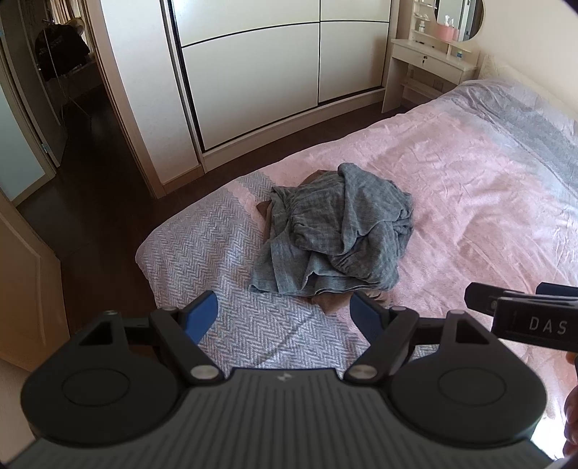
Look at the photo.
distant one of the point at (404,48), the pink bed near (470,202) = the point at (404,48)
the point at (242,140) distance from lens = 156.7 centimetres
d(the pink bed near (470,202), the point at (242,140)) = 131.5 centimetres
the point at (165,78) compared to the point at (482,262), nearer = the point at (482,262)
